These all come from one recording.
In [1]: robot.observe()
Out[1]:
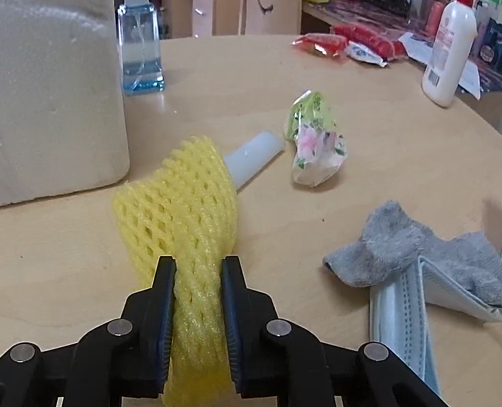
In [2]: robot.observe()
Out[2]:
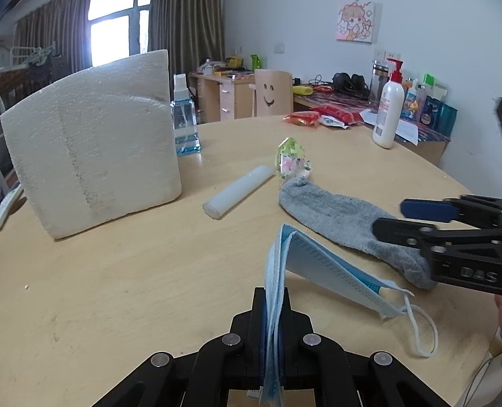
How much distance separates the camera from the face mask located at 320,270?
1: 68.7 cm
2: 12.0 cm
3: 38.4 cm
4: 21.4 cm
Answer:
2: 12.0 cm
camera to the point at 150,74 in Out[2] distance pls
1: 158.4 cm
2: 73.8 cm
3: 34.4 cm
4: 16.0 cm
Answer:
4: 16.0 cm
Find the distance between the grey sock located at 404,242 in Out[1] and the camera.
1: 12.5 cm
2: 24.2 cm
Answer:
1: 12.5 cm
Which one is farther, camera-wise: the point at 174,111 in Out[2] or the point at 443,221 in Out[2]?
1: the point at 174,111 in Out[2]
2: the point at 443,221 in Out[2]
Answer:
1: the point at 174,111 in Out[2]
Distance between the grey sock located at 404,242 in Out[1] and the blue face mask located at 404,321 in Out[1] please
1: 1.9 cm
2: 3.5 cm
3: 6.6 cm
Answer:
2: 3.5 cm
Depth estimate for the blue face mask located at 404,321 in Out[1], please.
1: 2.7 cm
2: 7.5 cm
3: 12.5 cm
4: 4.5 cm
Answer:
3: 12.5 cm
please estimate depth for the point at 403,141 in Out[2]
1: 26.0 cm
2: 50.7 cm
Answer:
2: 50.7 cm
